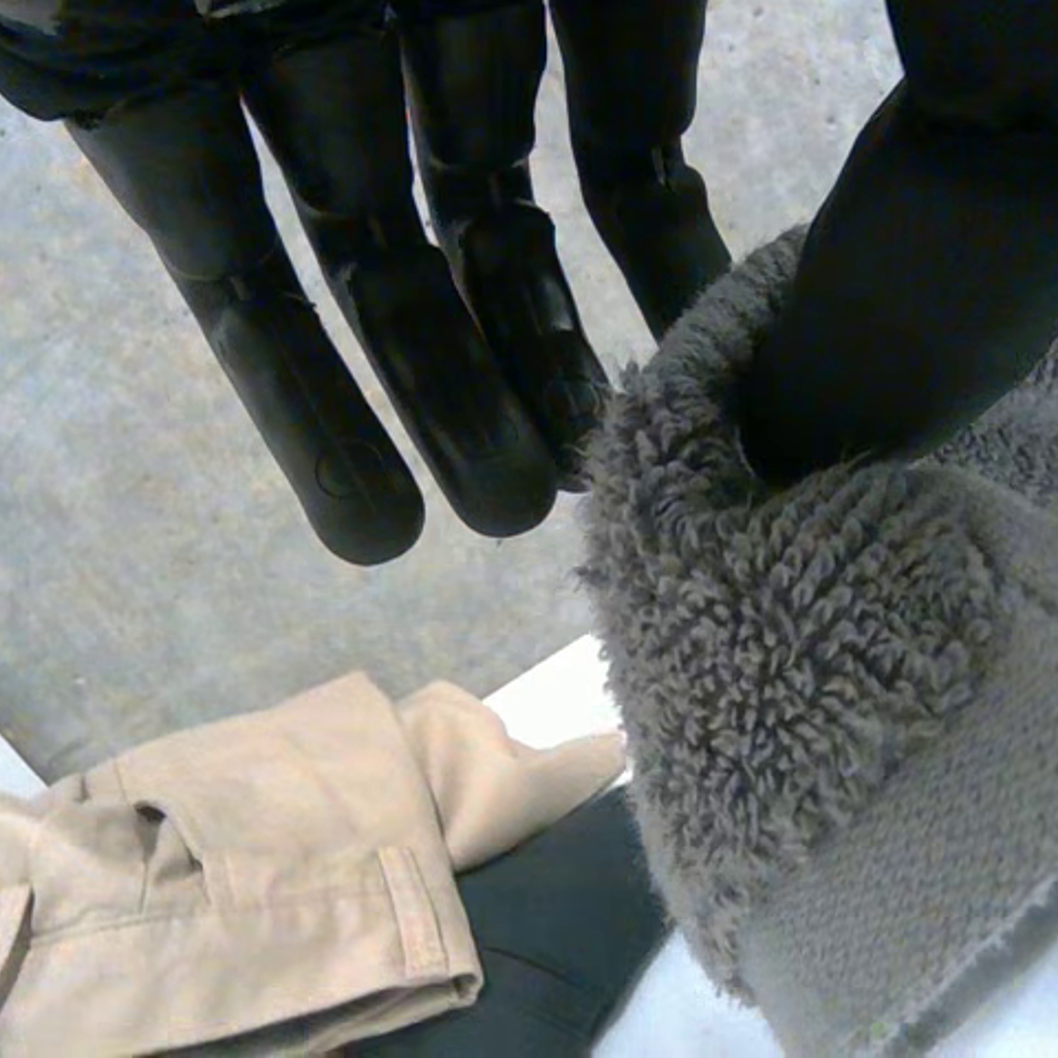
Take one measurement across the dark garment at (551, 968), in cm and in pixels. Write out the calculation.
Real size ≈ 6.6 cm
Edges: (468, 914), (617, 1012)
Size in pixels = √((617 − 468)² + (1012 − 914)²) = 178 px
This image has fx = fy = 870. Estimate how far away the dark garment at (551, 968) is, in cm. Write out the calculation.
Depth = focal length × real size ÷ size in pixels = 870 × 6.6 ÷ 178 = 32.3 cm
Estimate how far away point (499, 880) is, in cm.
35.1
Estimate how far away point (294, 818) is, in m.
0.33
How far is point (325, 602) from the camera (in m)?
0.63
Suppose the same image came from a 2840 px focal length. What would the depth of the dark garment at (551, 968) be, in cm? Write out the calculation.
Depth = focal length × real size ÷ size in pixels = 2840 × 6.6 ÷ 178 = 105.3 cm
